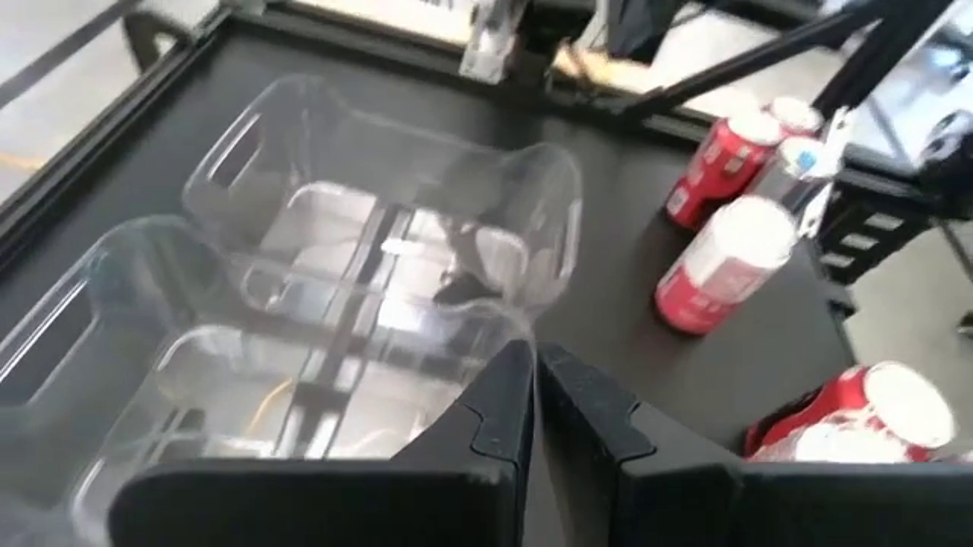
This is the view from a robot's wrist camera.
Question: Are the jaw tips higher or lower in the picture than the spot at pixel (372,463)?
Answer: Higher

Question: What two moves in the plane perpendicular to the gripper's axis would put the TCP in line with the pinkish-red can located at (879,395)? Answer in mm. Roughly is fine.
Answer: Right by 227 millimetres and down by 113 millimetres

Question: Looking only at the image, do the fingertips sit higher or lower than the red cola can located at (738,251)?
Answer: Lower

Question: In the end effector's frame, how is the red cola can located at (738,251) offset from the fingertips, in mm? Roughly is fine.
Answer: Right by 178 millimetres, down by 52 millimetres and forward by 264 millimetres

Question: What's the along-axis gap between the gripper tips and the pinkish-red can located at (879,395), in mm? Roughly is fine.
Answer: 160 millimetres

